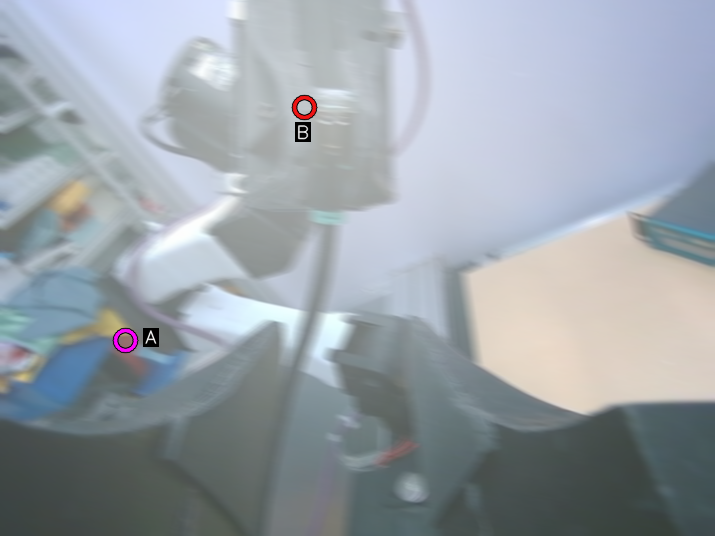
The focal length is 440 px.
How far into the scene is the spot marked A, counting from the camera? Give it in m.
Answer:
About 1.828 m.
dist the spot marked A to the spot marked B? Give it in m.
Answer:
About 1.979 m.
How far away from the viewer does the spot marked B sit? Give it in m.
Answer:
About 0.129 m.
